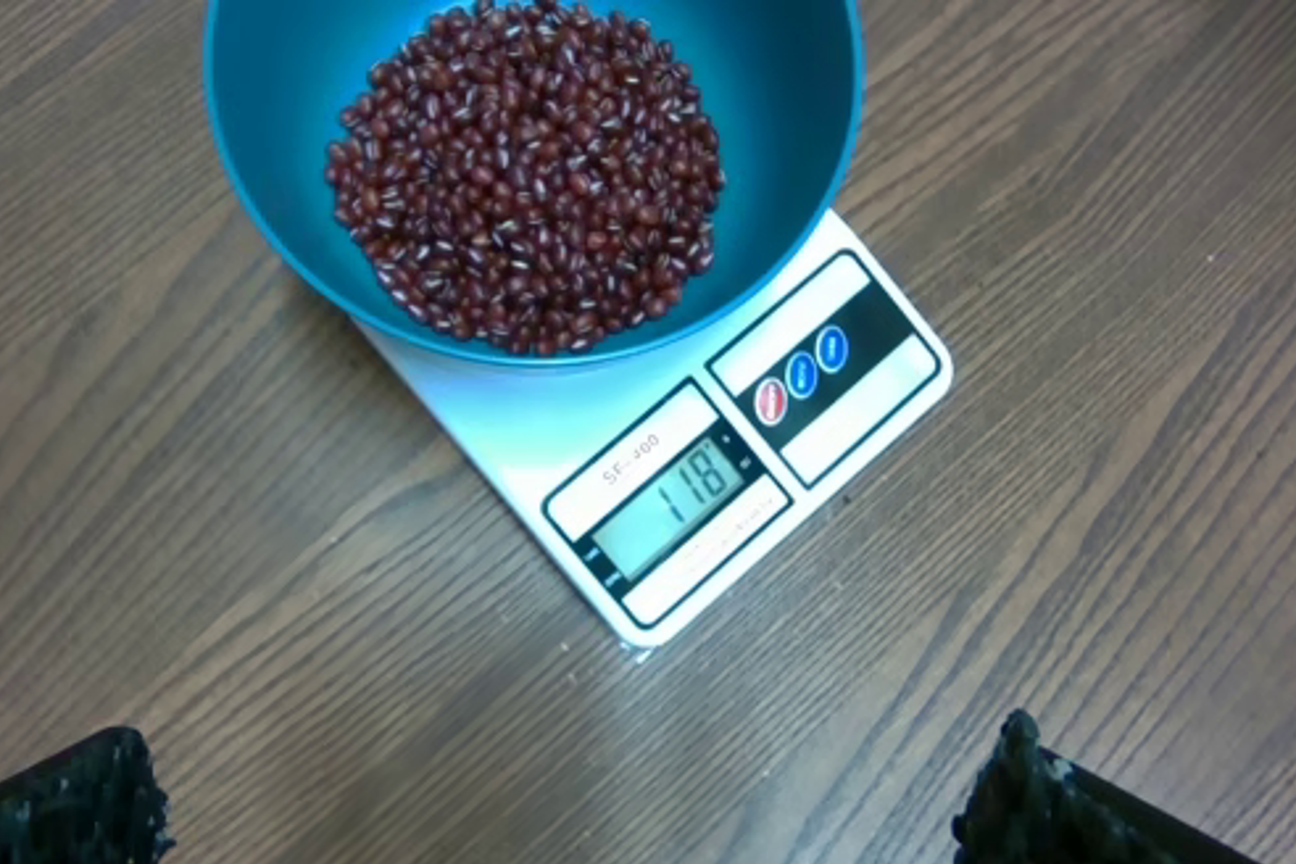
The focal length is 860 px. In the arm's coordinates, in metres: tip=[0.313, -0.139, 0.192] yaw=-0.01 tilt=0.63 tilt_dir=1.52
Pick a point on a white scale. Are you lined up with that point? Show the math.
White scale: pixel (662, 457)
Where the gripper would land if lowered vertically: (557, 678)
Gap right in the image: about 0.033 m
Gap up in the image: about 0.073 m
Image right, in the arm's axes = (cos(yaw), sin(yaw)) = (cos(-0.01), sin(-0.01)) = (1.000, -0.010)
Image up, in the arm's axes = (-sin(yaw), cos(yaw)) = (0.010, 1.000)
Move = gap right * image right + gap up * image up = 0.033 * (1.000, -0.010) + 0.073 * (0.010, 1.000) = (0.034, 0.073) m
Target = tip + move = (0.313, -0.139) + (0.034, 0.073) = (0.347, -0.066) m
Distance to move = sqrt(0.034^2 + 0.073^2) = 0.081 m
Lined up (within 0.02 m)? 0.081 >= 0.02, so no
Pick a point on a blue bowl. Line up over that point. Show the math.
Blue bowl: pixel (773, 54)
Where the gripper would land if lowered vertically: (557, 678)
Gap right in the image: about 0.060 m
Gap up in the image: about 0.183 m
Image right, in the arm's axes = (cos(yaw), sin(yaw)) = (cos(-0.01), sin(-0.01)) = (1.000, -0.010)
Image up, in the arm's axes = (-sin(yaw), cos(yaw)) = (0.010, 1.000)
Move = gap right * image right + gap up * image up = 0.060 * (1.000, -0.010) + 0.183 * (0.010, 1.000) = (0.062, 0.182) m
Target = tip + move = (0.313, -0.139) + (0.062, 0.182) = (0.375, 0.043) m
Distance to move = sqrt(0.062^2 + 0.182^2) = 0.192 m
Lined up before moving (within 0.02 m)? 0.192 >= 0.02, so no
